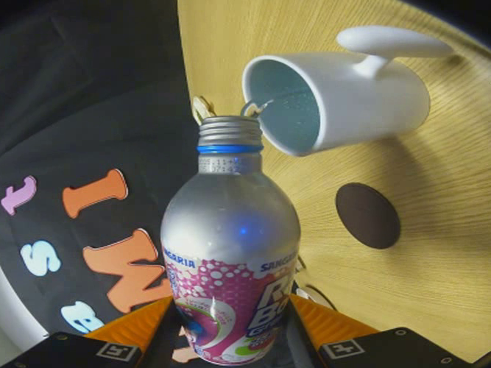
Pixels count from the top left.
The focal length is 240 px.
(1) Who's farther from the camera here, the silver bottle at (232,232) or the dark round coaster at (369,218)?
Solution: the dark round coaster
